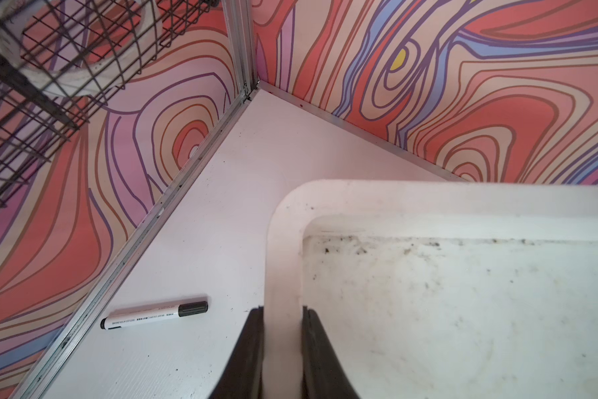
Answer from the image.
If the hand keeps moving straight where it points, how far until the fingertips are level with the marker, in mm?
148 mm along the approach axis.

Is the marker left or right of the gripper, and by how much, in mm?
For the marker: 156 mm left.

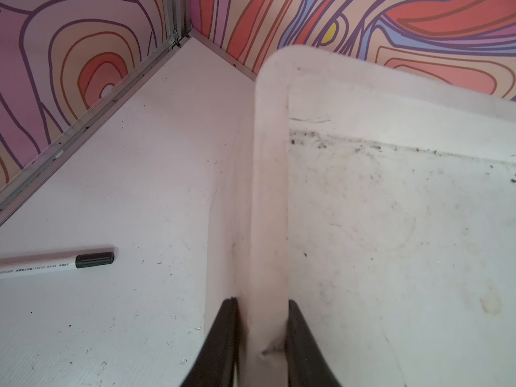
If the hand keeps moving straight where it points, how far until the fingertips are level with the marker pen, in mm?
147 mm along the approach axis.

Is the marker pen left or right of the gripper, and by how much, in mm?
For the marker pen: 198 mm left.

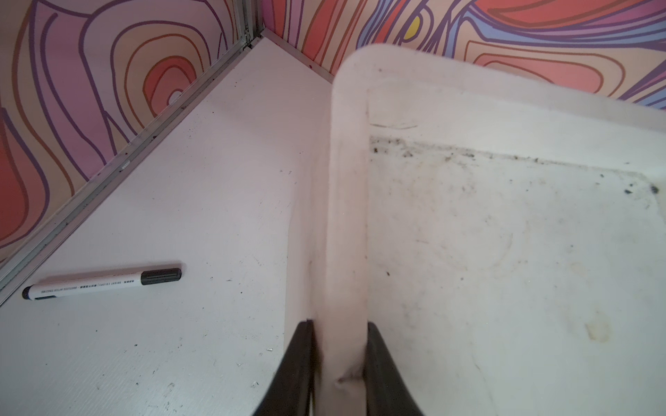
If the hand keeps moving straight where it points, how far until the fingertips are level with the marker pen, in mm?
127 mm along the approach axis.

Is the marker pen left or right of the gripper, and by how much, in mm?
For the marker pen: 297 mm left.

